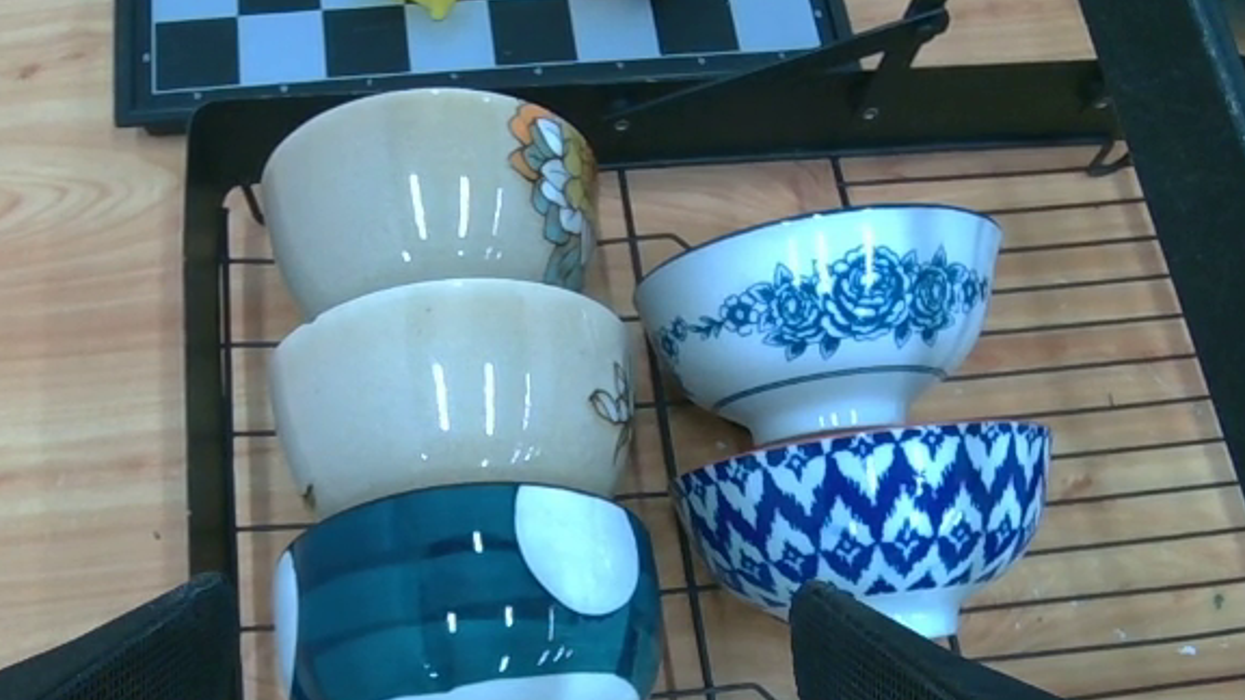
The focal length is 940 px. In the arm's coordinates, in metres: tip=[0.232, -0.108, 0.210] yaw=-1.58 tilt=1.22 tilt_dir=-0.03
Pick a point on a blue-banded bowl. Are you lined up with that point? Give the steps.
Blue-banded bowl: pixel (465, 593)
Where the gripper would land if it went straight down: (493, 672)
Error right in the picture ≈ -0.007 m
Error up in the picture ≈ 0.019 m
Picture right, in the arm's axes = (cos(yaw), sin(yaw)) = (cos(-1.58), sin(-1.58)) = (-0.009, -1.000)
Picture up, in the arm's axes = (-sin(yaw), cos(yaw)) = (1.000, -0.009)
Move = error right × picture right + error up × picture up = -0.007 × (-0.009, -1.000) + 0.019 × (1.000, -0.009) = (0.019, 0.007) m
Target = tip + move = (0.232, -0.108) + (0.019, 0.007) = (0.251, -0.101) m
Distance to move = √(0.019² + 0.007²) = 0.02025 m
Lined up (within 0.02 m)? 0.02025 ≥ 0.02, so no
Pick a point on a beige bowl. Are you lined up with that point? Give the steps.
Beige bowl: pixel (446, 381)
Where the gripper would land if it went straight down: (493, 672)
Error right in the picture ≈ -0.015 m
Error up in the picture ≈ 0.076 m
Picture right, in the arm's axes = (cos(yaw), sin(yaw)) = (cos(-1.58), sin(-1.58)) = (-0.009, -1.000)
Picture up, in the arm's axes = (-sin(yaw), cos(yaw)) = (1.000, -0.009)
Move = error right × picture right + error up × picture up = -0.015 × (-0.009, -1.000) + 0.076 × (1.000, -0.009) = (0.076, 0.014) m
Target = tip + move = (0.232, -0.108) + (0.076, 0.014) = (0.308, -0.094) m
Distance to move = √(0.076² + 0.014²) = 0.077 m
Lined up (within 0.02 m)? 0.077 ≥ 0.02, so no
